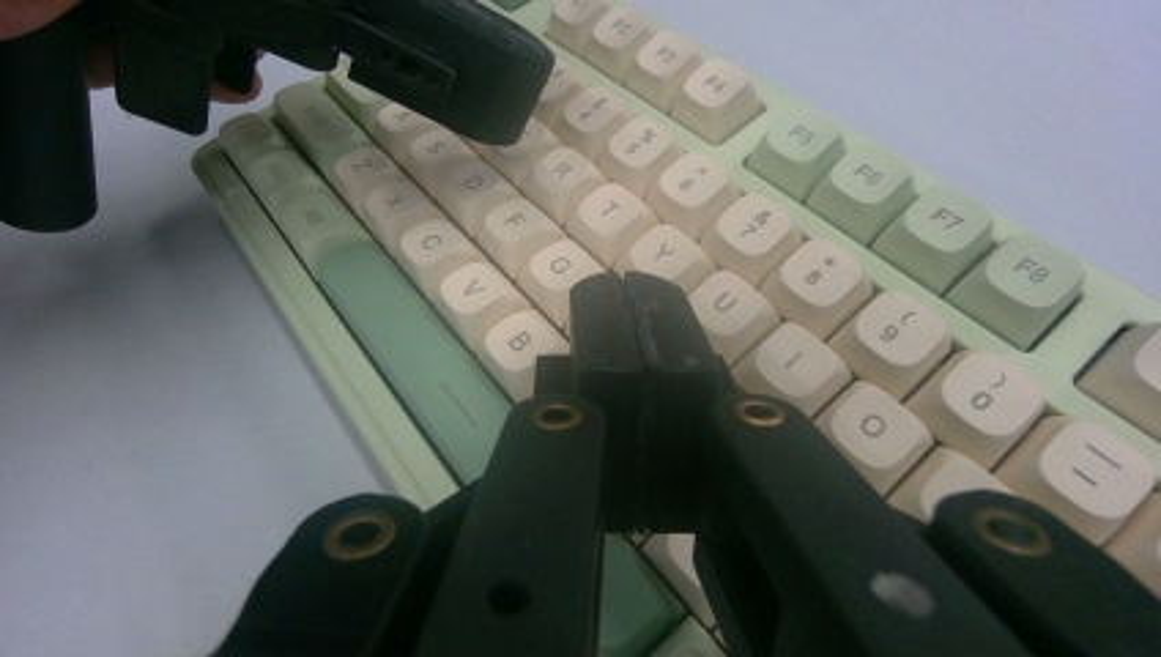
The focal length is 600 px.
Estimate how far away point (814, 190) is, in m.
0.141
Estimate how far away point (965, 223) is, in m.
0.124
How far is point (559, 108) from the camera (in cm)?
16.6
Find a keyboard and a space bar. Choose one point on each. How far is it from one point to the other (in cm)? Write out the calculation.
Keyboard: at (962, 349), depth: about 12.1 cm
Space bar: at (458, 403), depth: about 12.5 cm
Offset across the image: about 10.4 cm
Depth offset = 12.5 - 12.1 = 0.4 cm
Distance = sqrt(offset across the image^2 + depth offset^2) = sqrt(10.4^2 + 0.4^2) = 10.4 cm
